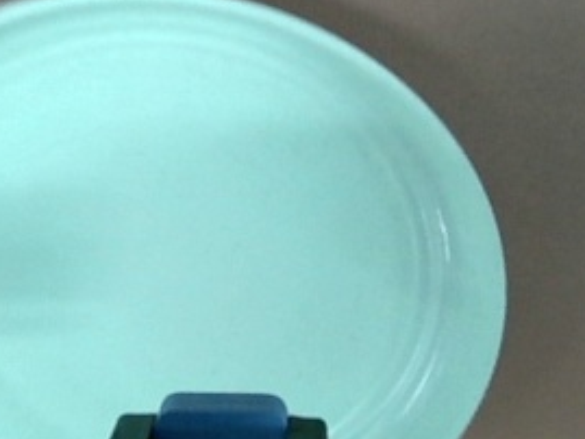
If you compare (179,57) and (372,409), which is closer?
(179,57)

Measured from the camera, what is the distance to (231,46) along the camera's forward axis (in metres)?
0.22

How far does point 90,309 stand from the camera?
260 mm

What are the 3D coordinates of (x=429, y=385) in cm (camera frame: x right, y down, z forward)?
(4.3, 5.2, 26.8)

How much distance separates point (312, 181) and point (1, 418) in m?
0.13

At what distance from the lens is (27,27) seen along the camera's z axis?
0.20 metres

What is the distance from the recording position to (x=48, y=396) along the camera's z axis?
27.3cm

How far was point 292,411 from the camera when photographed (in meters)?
0.28

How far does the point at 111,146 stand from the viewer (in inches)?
9.24

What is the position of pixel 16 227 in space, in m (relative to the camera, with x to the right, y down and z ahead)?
(-0.081, 0.002, 0.244)

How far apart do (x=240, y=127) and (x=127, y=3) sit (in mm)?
52

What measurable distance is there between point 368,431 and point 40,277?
0.12 m

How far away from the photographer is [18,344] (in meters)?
0.26

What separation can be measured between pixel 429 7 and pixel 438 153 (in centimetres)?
4.1

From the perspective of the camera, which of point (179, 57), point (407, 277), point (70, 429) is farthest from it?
point (70, 429)

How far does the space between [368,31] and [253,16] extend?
1.81 inches

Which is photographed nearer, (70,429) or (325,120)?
(325,120)

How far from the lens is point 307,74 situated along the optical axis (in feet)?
0.73

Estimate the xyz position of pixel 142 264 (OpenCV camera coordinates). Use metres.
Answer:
(-0.045, 0.013, 0.254)

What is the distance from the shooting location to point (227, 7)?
19.3 centimetres

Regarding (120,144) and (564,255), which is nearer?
(120,144)

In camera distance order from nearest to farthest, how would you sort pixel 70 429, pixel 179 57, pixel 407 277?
1. pixel 179 57
2. pixel 407 277
3. pixel 70 429

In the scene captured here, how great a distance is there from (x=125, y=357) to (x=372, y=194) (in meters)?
0.10
